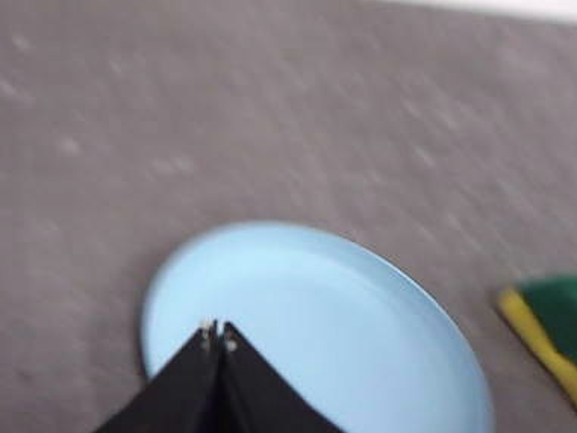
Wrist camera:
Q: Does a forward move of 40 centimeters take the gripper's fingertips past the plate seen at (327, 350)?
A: yes
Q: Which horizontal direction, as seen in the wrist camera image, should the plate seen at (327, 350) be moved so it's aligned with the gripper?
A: left
